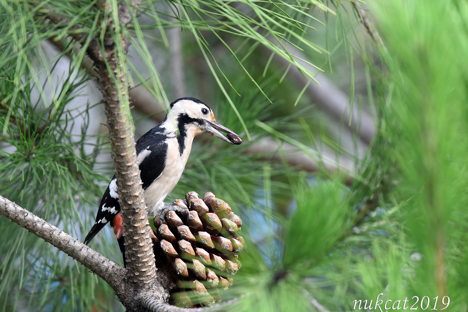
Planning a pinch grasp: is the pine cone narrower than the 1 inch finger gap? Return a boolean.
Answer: false
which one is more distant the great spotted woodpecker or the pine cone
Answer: the great spotted woodpecker
